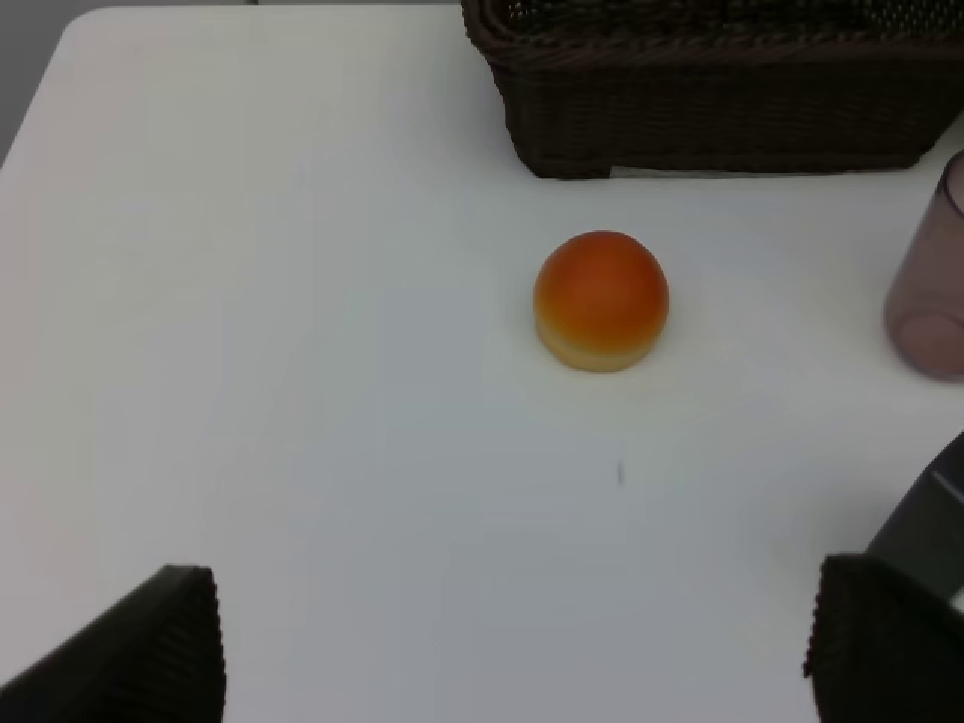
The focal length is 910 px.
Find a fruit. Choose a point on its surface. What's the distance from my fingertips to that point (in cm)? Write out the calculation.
Where the fingertips would meet: pixel (514, 590), depth ≈ 12.4 cm
Fruit: pixel (601, 298), depth ≈ 42.3 cm
Ahead = object depth − fingertip depth = 42.3 − 12.4 = 29.9 cm
Right of the fingertips ≈ 4.9 cm
Down from the fingertips ≈ -6.2 cm
Straight-line distance = √(ahead² + right² + down²) = √(29.9² + 4.9² + (-6.2)²) = 30.9 cm
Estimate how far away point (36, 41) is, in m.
0.64
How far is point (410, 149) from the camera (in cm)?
54.3
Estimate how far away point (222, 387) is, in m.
0.44
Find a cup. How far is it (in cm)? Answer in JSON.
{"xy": [927, 288], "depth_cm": 41.2}
